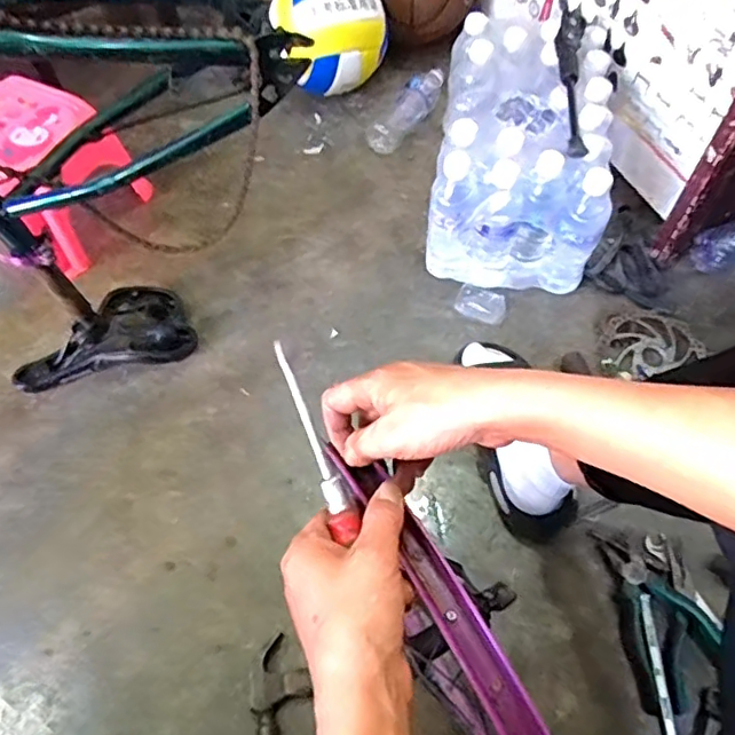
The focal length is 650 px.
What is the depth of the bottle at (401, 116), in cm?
118.4
